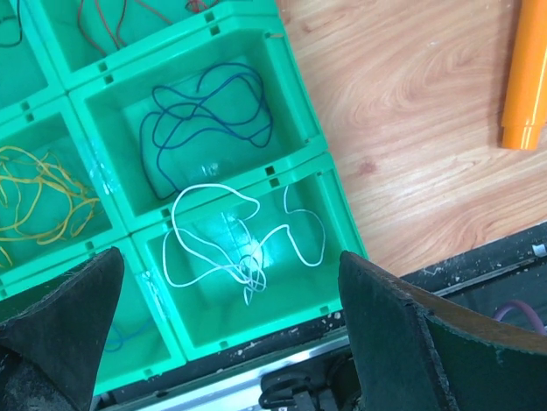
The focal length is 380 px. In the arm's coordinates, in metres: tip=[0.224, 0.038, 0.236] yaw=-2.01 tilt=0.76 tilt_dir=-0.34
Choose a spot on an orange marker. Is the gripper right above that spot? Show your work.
Orange marker: pixel (522, 109)
Spot straight below the gripper: (249, 200)
Offset right in the picture ≈ 0.237 m
Offset up in the picture ≈ 0.087 m
Picture right, in the arm's axes = (cos(yaw), sin(yaw)) = (cos(-2.01), sin(-2.01)) = (-0.425, -0.905)
Picture up, in the arm's axes = (-sin(yaw), cos(yaw)) = (0.905, -0.425)
Move = offset right × picture right + offset up × picture up = 0.237 × (-0.425, -0.905) + 0.087 × (0.905, -0.425) = (-0.022, -0.251) m
New position = tip + move = (0.224, 0.038) + (-0.022, -0.251) = (0.202, -0.213) m
Distance to move = √((-0.022)² + (-0.251)²) = 0.252 m
Lined up (within 0.02 m)? 0.252 ≥ 0.02, so no
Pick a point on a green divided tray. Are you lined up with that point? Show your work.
Green divided tray: pixel (244, 39)
Spot straight below the gripper: (249, 200)
Offset right in the picture ≈ -0.005 m
Offset up in the picture ≈ 0.136 m
Picture right, in the arm's axes = (cos(yaw), sin(yaw)) = (cos(-2.01), sin(-2.01)) = (-0.425, -0.905)
Picture up, in the arm's axes = (-sin(yaw), cos(yaw)) = (0.905, -0.425)
Move = offset right × picture right + offset up × picture up = -0.005 × (-0.425, -0.905) + 0.136 × (0.905, -0.425) = (0.125, -0.053) m
New position = tip + move = (0.224, 0.038) + (0.125, -0.053) = (0.349, -0.015) m
Distance to move = √(0.125² + (-0.053)²) = 0.136 m
Lined up (within 0.02 m)? 0.136 ≥ 0.02, so no
